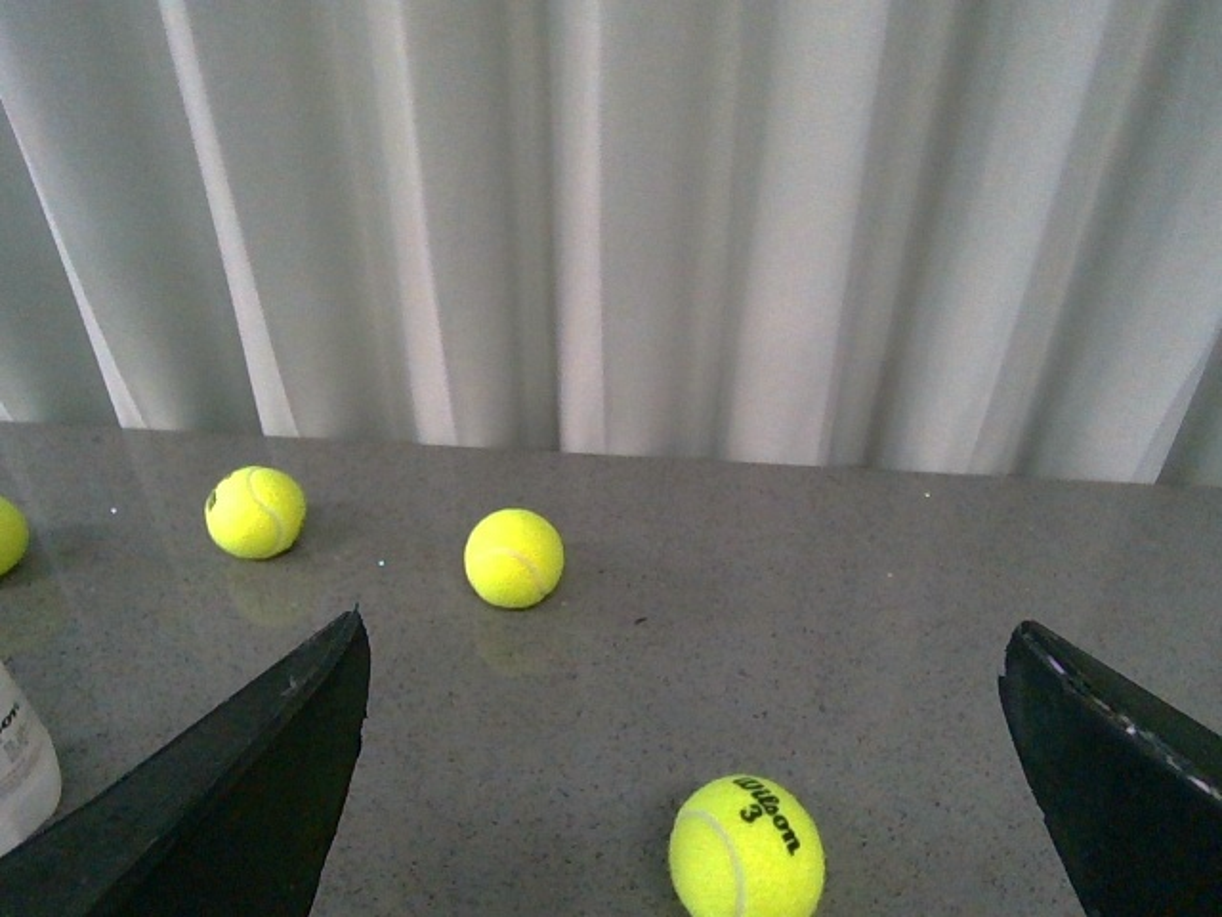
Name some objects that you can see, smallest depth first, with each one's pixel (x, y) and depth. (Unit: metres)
yellow tennis ball: [741, 845]; 0.306 m
yellow tennis ball: [514, 556]; 0.495 m
yellow tennis ball: [254, 512]; 0.539 m
yellow tennis ball: [14, 530]; 0.540 m
white curtain: [942, 235]; 0.630 m

